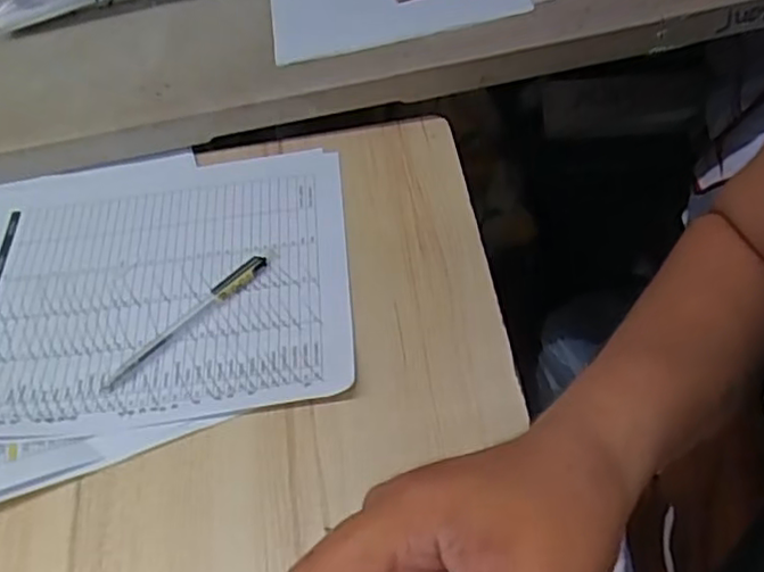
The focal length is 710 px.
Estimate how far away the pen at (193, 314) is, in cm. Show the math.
Opposite edges: (102, 385), (267, 256)
True size across the view: about 14.3 cm
Apparent size = sqrt((267 - 102)^2 + (385 - 256)^2) = 209 px
Distance from the camera = focal length * true size / apparent size = 710 * 14.3 / 209 = 48.6 cm
